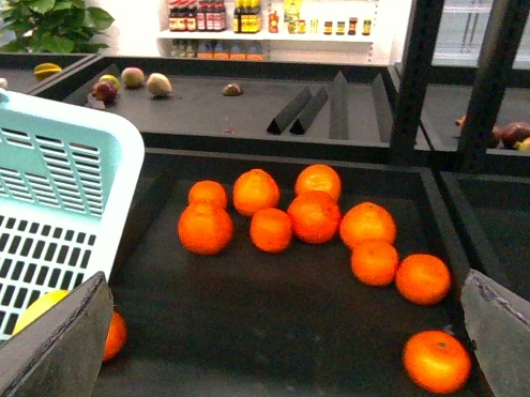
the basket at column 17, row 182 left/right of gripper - Left.
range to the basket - 0.450 m.
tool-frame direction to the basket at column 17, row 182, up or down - Down.
